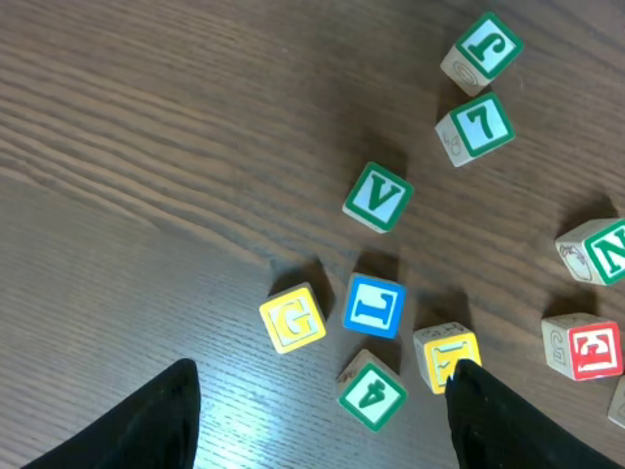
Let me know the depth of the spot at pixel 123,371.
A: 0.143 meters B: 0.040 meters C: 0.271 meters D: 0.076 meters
C
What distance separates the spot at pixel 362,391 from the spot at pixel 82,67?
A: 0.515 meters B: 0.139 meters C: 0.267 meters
C
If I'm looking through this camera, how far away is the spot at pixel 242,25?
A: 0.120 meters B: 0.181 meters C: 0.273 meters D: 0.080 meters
C
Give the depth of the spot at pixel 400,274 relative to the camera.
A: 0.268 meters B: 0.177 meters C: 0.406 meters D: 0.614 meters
A
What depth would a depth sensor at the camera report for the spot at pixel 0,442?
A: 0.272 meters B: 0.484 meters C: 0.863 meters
A
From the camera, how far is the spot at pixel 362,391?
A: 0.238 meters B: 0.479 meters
A
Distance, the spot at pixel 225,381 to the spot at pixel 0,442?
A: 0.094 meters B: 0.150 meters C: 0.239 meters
B
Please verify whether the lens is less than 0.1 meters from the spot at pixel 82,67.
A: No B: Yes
A
